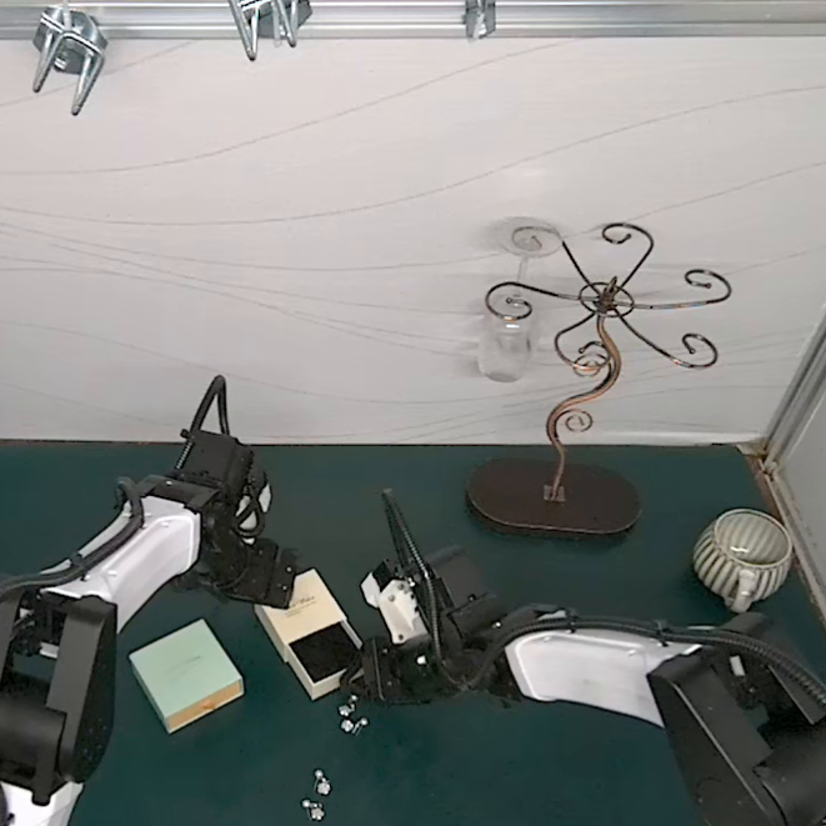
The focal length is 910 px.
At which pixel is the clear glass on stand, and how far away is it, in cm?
(506, 326), 105.4 cm
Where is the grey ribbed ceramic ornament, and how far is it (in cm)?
(744, 552), 111.1 cm
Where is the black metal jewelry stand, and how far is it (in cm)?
(552, 496), 116.9 cm
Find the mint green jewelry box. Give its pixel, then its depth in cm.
(189, 672), 97.7 cm
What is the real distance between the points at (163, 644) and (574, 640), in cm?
46.3
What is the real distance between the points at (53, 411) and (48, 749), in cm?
72.1
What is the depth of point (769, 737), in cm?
56.2
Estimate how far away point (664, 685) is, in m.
0.56
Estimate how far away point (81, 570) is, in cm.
64.0
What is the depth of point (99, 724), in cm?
62.4
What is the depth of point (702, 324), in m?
0.93
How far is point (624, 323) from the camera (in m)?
0.93
